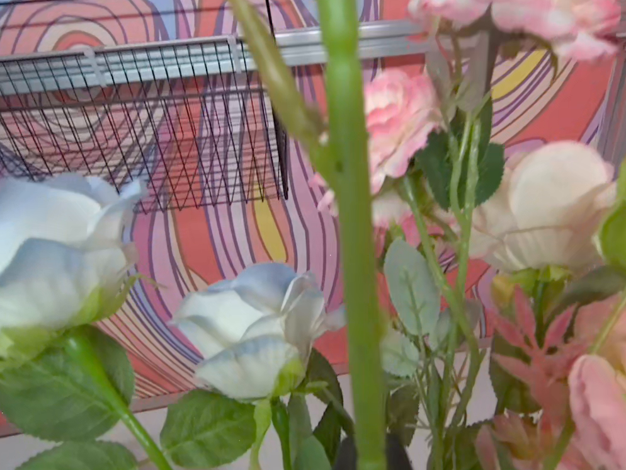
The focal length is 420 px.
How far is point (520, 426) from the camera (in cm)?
16.2
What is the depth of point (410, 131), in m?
0.155
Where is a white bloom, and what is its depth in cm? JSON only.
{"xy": [252, 323], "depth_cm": 17.3}
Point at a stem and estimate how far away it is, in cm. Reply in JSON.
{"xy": [80, 349], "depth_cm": 16.2}
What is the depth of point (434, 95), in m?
0.158
